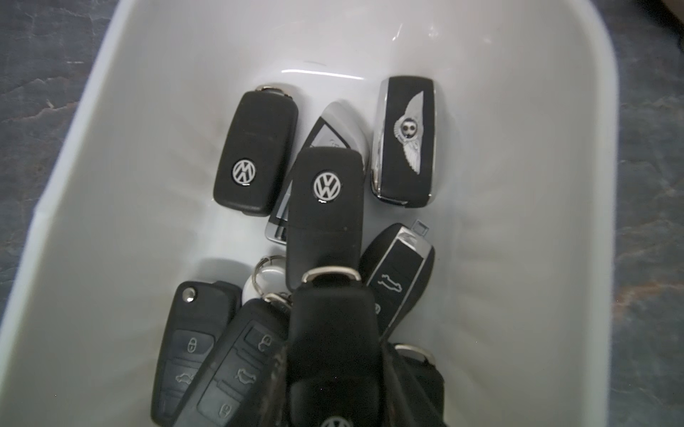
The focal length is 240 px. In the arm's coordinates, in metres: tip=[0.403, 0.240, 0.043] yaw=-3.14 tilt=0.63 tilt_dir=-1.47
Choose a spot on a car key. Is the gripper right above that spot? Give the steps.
Car key: pixel (333, 344)
Going straight down, the gripper lands at: (336, 348)
Gap right in the image: about 0.000 m
Gap up in the image: about 0.007 m
Image right, in the arm's axes = (cos(yaw), sin(yaw)) = (cos(-3.14), sin(-3.14)) = (-1.000, -0.002)
Image up, in the arm's axes = (-sin(yaw), cos(yaw)) = (0.002, -1.000)
Move = gap right * image right + gap up * image up = 0.000 * (-1.000, -0.002) + 0.007 * (0.002, -1.000) = (0.000, -0.007) m
New position = tip + move = (0.403, 0.240) + (0.000, -0.007) = (0.403, 0.233) m
Distance to move = sqrt(0.000^2 + (-0.007)^2) = 0.007 m
Lined up (within 0.02 m)? 0.007 < 0.02, so yes
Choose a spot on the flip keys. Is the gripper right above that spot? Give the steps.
Flip keys: pixel (193, 344)
Going straight down, the gripper lands at: (336, 348)
Gap right in the image: about -0.068 m
Gap up in the image: about -0.005 m
Image right, in the arm's axes = (cos(yaw), sin(yaw)) = (cos(-3.14), sin(-3.14)) = (-1.000, -0.002)
Image up, in the arm's axes = (-sin(yaw), cos(yaw)) = (0.002, -1.000)
Move = gap right * image right + gap up * image up = -0.068 * (-1.000, -0.002) + (-0.005) * (0.002, -1.000) = (0.068, 0.005) m
New position = tip + move = (0.403, 0.240) + (0.068, 0.005) = (0.471, 0.245) m
Distance to move = sqrt(0.068^2 + 0.005^2) = 0.068 m
Lined up (within 0.02 m)? 0.068 >= 0.02, so no
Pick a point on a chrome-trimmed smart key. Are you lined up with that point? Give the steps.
Chrome-trimmed smart key: pixel (398, 273)
Going straight down, the gripper lands at: (336, 348)
Gap right in the image: about 0.027 m
Gap up in the image: about 0.027 m
Image right, in the arm's axes = (cos(yaw), sin(yaw)) = (cos(-3.14), sin(-3.14)) = (-1.000, -0.002)
Image up, in the arm's axes = (-sin(yaw), cos(yaw)) = (0.002, -1.000)
Move = gap right * image right + gap up * image up = 0.027 * (-1.000, -0.002) + 0.027 * (0.002, -1.000) = (-0.027, -0.027) m
New position = tip + move = (0.403, 0.240) + (-0.027, -0.027) = (0.376, 0.213) m
Distance to move = sqrt((-0.027)^2 + (-0.027)^2) = 0.038 m
Lined up (within 0.02 m)? 0.038 >= 0.02, so no
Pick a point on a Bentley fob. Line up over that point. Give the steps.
Bentley fob: pixel (405, 139)
Going straight down, the gripper lands at: (336, 348)
Gap right in the image: about 0.032 m
Gap up in the image: about 0.087 m
Image right, in the arm's axes = (cos(yaw), sin(yaw)) = (cos(-3.14), sin(-3.14)) = (-1.000, -0.002)
Image up, in the arm's axes = (-sin(yaw), cos(yaw)) = (0.002, -1.000)
Move = gap right * image right + gap up * image up = 0.032 * (-1.000, -0.002) + 0.087 * (0.002, -1.000) = (-0.032, -0.087) m
New position = tip + move = (0.403, 0.240) + (-0.032, -0.087) = (0.371, 0.153) m
Distance to move = sqrt((-0.032)^2 + (-0.087)^2) = 0.093 m
Lined up to begin with (within 0.02 m)? 0.093 >= 0.02, so no
